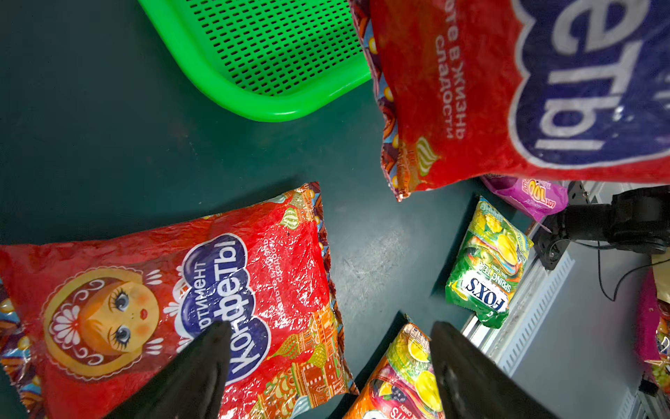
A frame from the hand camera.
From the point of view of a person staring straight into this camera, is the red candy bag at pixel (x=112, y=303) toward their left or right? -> right
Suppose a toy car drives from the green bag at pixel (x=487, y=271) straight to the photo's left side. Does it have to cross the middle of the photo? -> yes
